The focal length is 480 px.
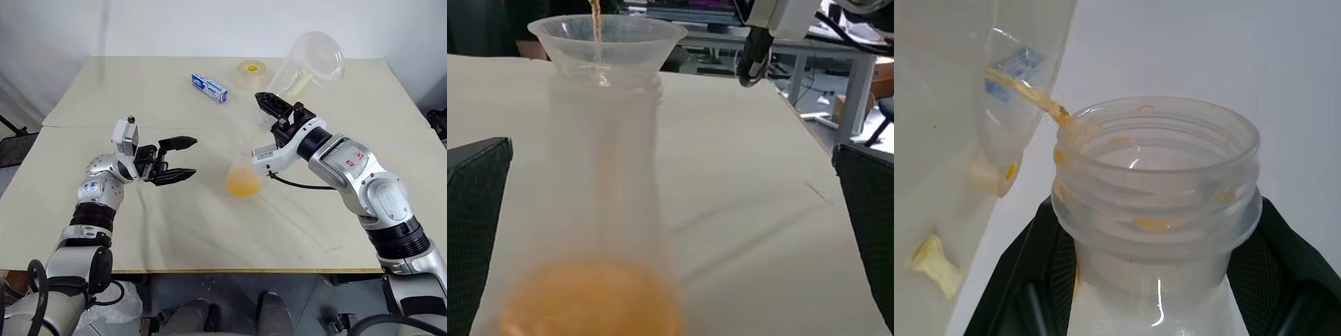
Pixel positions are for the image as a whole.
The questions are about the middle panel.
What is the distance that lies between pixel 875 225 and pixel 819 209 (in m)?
0.295

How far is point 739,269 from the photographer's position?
0.961 feet

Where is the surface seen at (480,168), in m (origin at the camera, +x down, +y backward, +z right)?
(0.000, -0.080, -0.032)

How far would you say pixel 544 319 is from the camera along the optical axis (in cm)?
22.7

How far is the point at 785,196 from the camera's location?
38.5 centimetres

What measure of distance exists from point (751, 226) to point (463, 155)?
0.911 feet

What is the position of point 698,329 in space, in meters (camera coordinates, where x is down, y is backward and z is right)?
(0.079, -0.243, 0.013)

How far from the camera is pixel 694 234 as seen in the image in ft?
1.054

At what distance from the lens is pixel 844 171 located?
9.9cm

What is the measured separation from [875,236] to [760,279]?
0.207 m

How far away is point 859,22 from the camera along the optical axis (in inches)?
12.93

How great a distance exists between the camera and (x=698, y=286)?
273 millimetres

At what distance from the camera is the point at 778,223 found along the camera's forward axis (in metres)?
0.347
